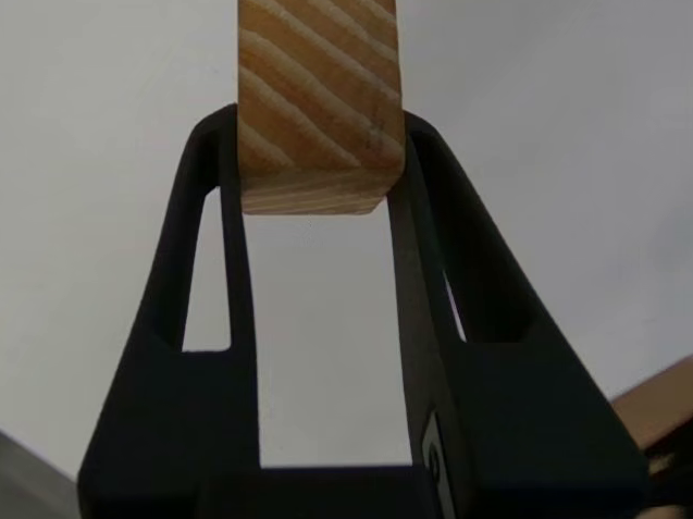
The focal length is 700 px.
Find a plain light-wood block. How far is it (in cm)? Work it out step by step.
Position in the image: (319, 74)
Edge pixels: (238, 88), (400, 88)
Apparent size = 400 − 238 = 162 px
Physical size ≈ 2.6 cm
Depth = focal length × physical size ÷ apparent size = 700 × 2.6 ÷ 162 = 11.2 cm
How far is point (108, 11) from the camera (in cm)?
31.6
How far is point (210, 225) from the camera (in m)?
0.360
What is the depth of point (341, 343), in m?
0.375
